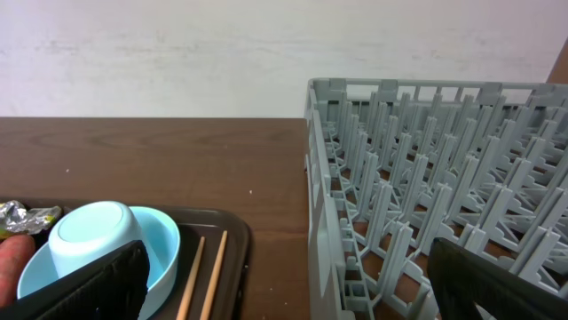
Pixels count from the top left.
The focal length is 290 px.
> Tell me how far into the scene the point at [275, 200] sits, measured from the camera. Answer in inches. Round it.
Maybe 15 in.
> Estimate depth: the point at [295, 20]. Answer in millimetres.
Approximately 525 mm.
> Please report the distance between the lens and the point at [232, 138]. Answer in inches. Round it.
Around 21 in.
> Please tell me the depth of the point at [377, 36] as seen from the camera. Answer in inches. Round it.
Depth: 21 in.
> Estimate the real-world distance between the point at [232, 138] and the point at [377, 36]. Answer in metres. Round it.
Looks like 0.33 m.
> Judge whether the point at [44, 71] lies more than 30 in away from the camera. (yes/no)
No
